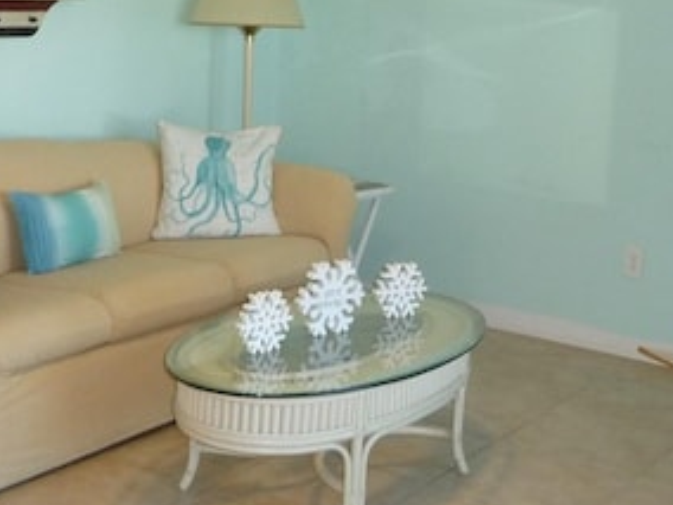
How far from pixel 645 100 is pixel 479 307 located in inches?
44.0

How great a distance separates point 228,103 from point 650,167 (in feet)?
6.21

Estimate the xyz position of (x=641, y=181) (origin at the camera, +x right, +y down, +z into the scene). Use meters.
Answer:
(1.17, -0.27, 4.72)

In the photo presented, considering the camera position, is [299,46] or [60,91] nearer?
[60,91]

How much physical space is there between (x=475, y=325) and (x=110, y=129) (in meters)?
2.00

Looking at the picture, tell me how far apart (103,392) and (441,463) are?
1.02m

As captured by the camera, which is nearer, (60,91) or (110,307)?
(110,307)

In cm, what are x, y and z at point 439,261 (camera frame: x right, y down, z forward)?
(44, 4, 527)

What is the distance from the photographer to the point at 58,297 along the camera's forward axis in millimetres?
3517

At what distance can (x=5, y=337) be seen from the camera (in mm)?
3224

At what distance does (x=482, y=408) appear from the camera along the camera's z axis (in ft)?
13.7

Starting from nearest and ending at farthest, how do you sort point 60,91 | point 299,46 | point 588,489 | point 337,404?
1. point 337,404
2. point 588,489
3. point 60,91
4. point 299,46

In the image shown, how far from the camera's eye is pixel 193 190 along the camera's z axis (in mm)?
4395

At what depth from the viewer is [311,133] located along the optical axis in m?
5.58

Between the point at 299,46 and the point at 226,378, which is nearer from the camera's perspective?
the point at 226,378

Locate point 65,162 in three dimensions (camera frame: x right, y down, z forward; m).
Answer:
(-0.93, -0.31, 4.22)

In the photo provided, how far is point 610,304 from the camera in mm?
4876

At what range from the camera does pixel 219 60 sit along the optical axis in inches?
212

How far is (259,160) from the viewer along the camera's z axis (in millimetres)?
4493

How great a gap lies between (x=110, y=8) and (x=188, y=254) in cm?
124

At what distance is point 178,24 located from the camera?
16.8ft

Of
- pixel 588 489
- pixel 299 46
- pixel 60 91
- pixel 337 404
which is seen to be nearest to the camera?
pixel 337 404

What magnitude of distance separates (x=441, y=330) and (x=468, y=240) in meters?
1.75
